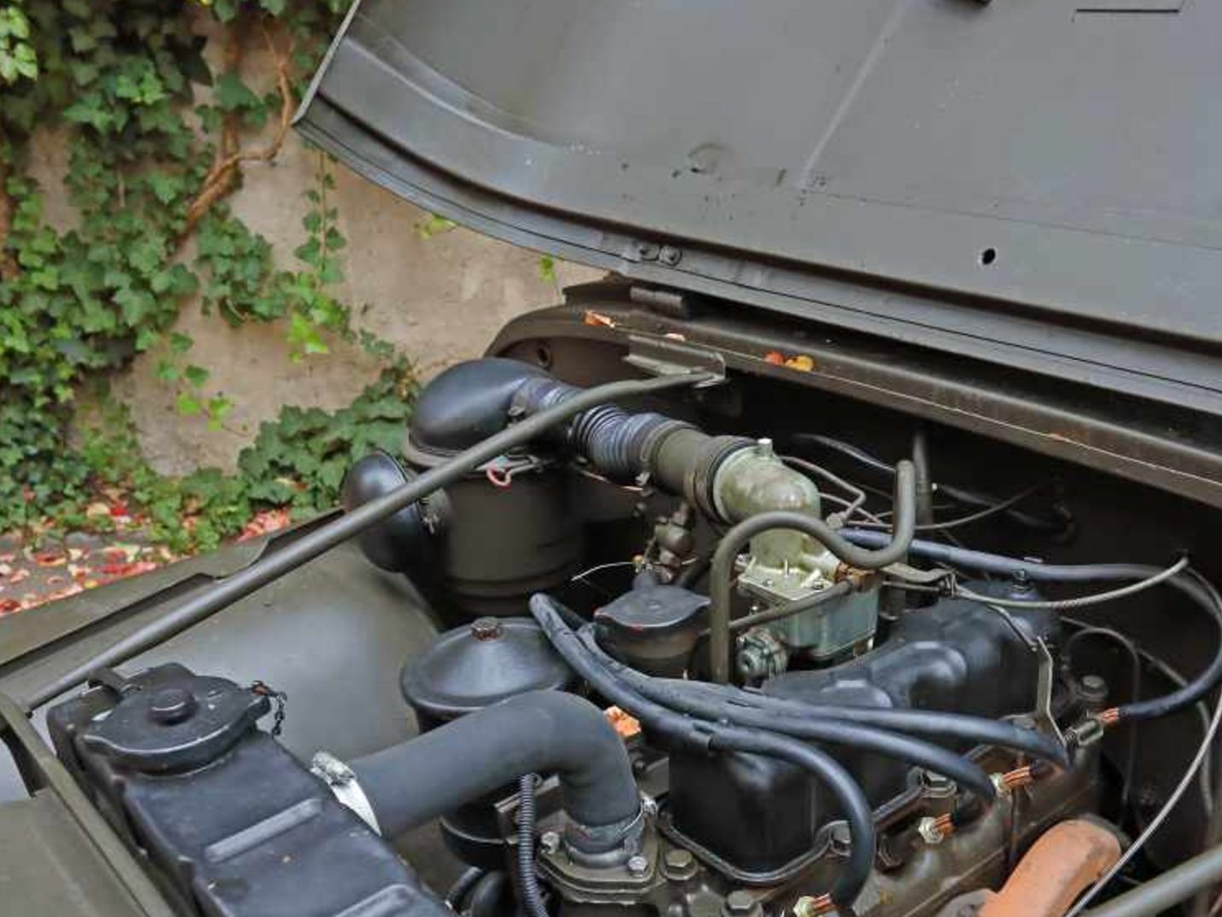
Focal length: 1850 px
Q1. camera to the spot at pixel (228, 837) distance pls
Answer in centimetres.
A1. 93.0

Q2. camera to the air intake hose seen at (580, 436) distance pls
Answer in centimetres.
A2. 127.6

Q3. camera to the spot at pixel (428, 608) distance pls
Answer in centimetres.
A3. 136.8

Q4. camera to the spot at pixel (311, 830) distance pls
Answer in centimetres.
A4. 93.5

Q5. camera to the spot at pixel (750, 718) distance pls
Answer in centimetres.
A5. 104.8

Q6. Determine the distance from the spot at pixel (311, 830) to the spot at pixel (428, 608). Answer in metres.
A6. 0.456

